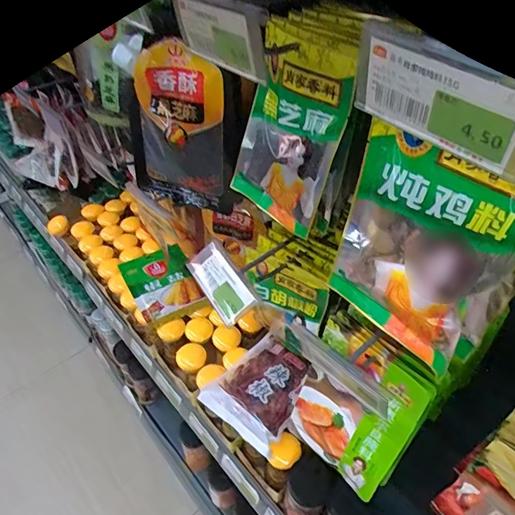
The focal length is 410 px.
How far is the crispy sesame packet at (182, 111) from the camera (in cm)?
47.3
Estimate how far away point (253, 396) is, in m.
0.584
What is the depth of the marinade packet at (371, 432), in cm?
44.2
